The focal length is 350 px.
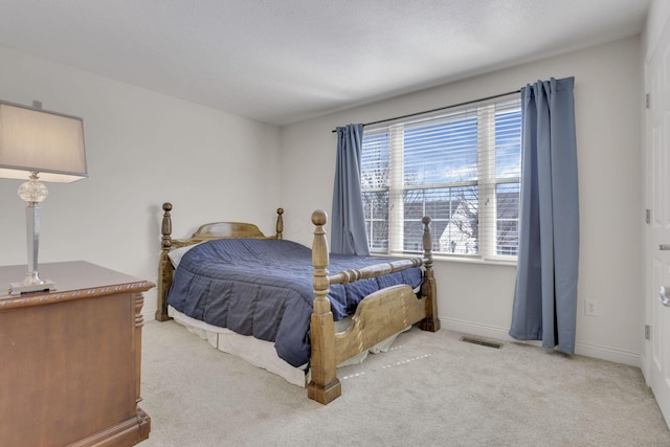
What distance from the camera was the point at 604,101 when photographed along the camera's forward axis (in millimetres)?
2510

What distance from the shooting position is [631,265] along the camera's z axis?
242cm

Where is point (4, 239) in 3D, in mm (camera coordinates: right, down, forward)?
(-2484, 118, 2623)

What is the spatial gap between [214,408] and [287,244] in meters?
2.36

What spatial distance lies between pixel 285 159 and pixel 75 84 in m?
2.31

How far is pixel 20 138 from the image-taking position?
1.18 metres

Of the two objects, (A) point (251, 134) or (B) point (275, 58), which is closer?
(B) point (275, 58)

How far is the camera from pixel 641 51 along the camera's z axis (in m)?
2.37

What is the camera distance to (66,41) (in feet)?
8.20

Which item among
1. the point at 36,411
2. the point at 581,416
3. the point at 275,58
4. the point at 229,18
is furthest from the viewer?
the point at 275,58

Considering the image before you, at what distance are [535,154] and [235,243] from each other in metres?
2.86

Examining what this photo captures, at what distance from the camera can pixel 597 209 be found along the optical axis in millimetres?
2525

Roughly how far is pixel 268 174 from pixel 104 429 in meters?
3.52

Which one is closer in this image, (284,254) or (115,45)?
(115,45)

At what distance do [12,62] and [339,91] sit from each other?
263cm

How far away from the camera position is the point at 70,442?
128 centimetres

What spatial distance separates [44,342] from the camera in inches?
48.1

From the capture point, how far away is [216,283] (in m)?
2.71

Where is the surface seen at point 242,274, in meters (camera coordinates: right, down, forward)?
(-0.68, 0.37, 2.54)

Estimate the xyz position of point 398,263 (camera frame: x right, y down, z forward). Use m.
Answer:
(0.50, 0.32, 2.76)

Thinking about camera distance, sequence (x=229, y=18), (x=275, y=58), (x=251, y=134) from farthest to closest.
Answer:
(x=251, y=134) → (x=275, y=58) → (x=229, y=18)

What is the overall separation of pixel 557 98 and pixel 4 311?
334 centimetres

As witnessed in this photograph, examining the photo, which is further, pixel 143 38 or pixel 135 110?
pixel 135 110
